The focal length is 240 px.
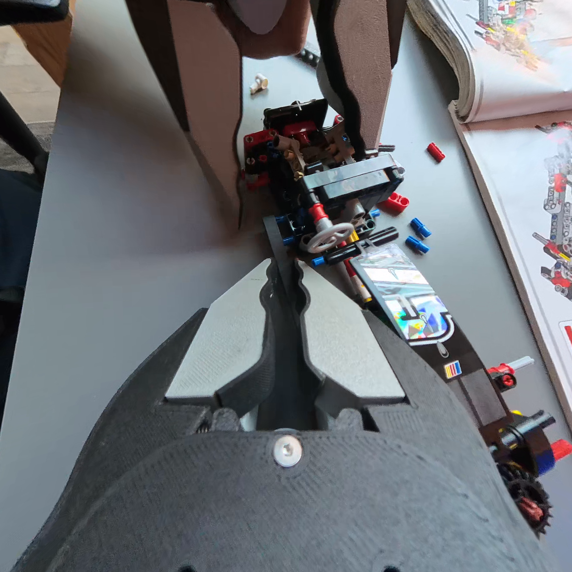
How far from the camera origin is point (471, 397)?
0.296 feet

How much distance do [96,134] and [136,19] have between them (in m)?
0.137

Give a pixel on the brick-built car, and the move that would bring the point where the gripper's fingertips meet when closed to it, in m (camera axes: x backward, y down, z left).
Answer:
(399, 297), offset (0.048, 0.019, -0.050)

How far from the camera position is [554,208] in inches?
6.66

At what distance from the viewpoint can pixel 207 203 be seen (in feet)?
0.566

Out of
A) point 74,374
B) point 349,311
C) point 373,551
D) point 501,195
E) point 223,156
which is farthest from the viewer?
point 501,195

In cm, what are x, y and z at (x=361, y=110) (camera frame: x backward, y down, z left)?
(-12.5, -9.1, -3.9)

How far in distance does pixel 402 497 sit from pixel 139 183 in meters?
0.216

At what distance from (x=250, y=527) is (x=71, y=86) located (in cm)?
30.7

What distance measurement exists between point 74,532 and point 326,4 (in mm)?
178

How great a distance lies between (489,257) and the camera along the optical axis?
16.5 cm

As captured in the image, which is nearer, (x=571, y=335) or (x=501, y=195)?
(x=571, y=335)

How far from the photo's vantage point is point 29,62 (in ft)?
3.663

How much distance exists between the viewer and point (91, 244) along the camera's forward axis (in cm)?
16.3

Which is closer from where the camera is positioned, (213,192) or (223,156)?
(223,156)

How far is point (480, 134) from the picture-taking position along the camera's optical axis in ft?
0.607

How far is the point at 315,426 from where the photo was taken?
0.137 metres

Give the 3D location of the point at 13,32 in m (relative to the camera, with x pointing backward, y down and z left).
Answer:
(-1.156, -1.219, 1.312)
